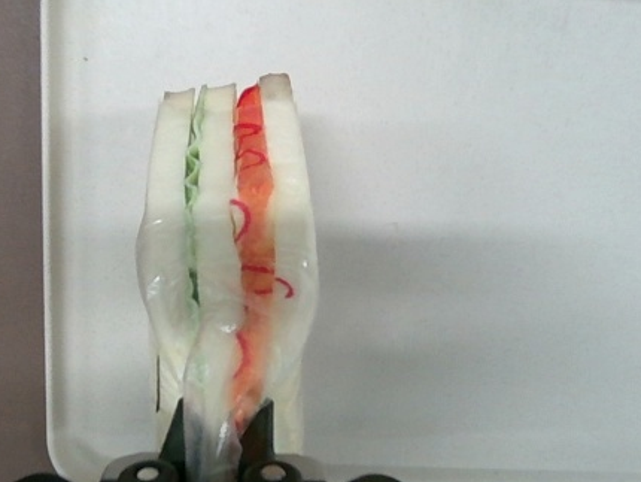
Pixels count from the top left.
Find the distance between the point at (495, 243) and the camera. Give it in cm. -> about 29.0 centimetres
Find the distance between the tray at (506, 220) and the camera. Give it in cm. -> about 28.9 centimetres
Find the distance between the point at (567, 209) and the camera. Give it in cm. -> about 29.2 centimetres
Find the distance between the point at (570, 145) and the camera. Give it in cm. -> about 28.5 centimetres
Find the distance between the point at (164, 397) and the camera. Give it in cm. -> about 15.6 centimetres
